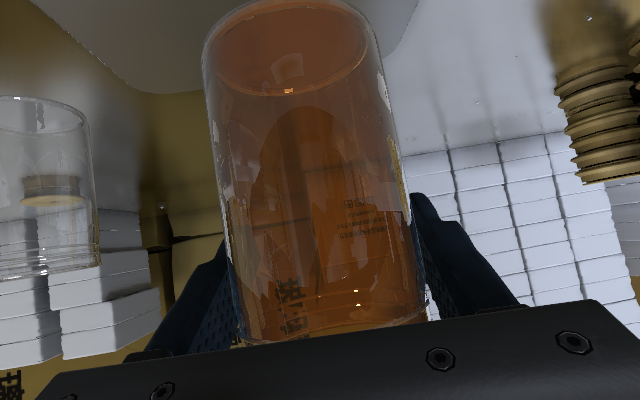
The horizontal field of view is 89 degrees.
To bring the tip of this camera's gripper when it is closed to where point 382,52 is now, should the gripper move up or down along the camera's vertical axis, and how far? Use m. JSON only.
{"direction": "up", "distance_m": 0.109}

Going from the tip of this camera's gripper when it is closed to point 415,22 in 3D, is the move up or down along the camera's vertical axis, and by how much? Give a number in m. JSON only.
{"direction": "up", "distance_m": 0.130}

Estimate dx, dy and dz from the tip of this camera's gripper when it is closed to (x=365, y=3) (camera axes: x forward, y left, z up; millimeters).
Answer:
(9, -19, 111)

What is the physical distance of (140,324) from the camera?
0.645 m

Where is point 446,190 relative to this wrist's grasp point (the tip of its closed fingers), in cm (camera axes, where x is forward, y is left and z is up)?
(48.9, -24.7, 3.2)

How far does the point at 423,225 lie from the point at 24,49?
0.743ft

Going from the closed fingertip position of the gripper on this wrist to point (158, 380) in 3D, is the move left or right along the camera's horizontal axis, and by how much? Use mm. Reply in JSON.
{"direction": "left", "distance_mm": 35}

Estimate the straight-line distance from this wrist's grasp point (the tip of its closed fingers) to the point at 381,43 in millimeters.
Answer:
124

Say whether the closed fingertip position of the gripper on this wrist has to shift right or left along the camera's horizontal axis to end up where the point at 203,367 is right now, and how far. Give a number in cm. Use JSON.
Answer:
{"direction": "left", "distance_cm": 2.6}

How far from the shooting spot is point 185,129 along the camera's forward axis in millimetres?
323

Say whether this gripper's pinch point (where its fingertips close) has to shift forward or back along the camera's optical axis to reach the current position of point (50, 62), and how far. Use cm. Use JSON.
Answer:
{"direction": "forward", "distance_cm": 3.8}

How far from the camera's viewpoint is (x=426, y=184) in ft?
2.102

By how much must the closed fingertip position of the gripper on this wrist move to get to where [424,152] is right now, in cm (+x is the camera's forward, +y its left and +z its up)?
(49.1, -20.4, 10.7)

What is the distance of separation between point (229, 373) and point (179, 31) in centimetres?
15.9

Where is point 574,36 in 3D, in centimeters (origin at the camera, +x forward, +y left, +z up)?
(27.2, -21.4, 13.7)

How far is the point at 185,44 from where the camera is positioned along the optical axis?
0.168 metres

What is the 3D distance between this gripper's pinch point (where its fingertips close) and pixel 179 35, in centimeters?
12.0

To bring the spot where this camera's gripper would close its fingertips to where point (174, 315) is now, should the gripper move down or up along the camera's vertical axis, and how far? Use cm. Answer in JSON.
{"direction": "down", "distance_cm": 2.3}

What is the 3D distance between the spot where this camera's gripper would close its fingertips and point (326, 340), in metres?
0.091

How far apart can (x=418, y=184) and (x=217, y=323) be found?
0.587 m
